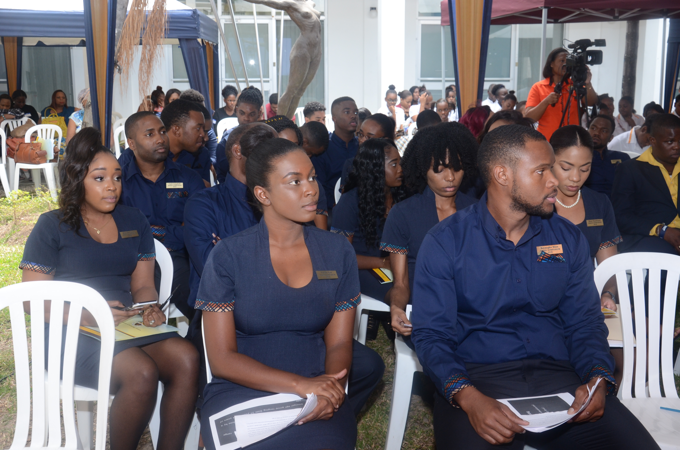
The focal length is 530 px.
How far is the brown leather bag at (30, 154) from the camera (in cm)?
620.3
